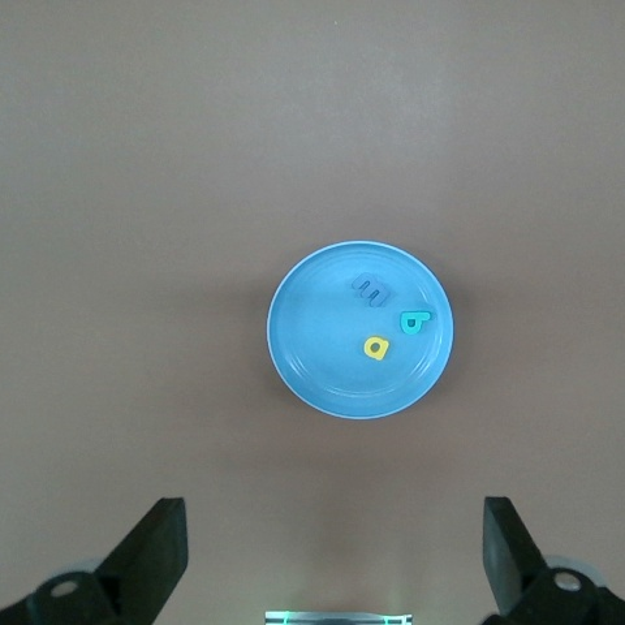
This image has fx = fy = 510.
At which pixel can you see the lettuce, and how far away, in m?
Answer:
lettuce not found
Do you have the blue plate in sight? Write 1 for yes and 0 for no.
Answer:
1
